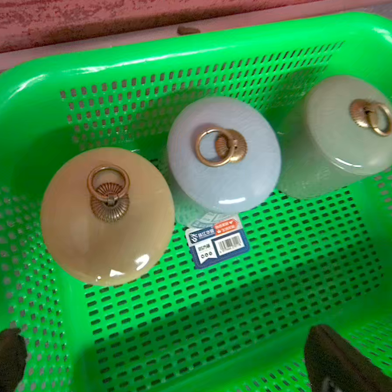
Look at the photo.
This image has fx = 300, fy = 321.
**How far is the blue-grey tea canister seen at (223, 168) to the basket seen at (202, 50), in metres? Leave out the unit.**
0.085

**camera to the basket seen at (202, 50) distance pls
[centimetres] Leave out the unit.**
21.4

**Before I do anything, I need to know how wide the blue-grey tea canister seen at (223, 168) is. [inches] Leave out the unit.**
3.1

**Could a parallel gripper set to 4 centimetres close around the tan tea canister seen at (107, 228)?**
no

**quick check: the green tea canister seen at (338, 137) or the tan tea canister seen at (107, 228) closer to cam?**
tan tea canister

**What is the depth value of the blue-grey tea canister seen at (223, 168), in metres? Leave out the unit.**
0.189

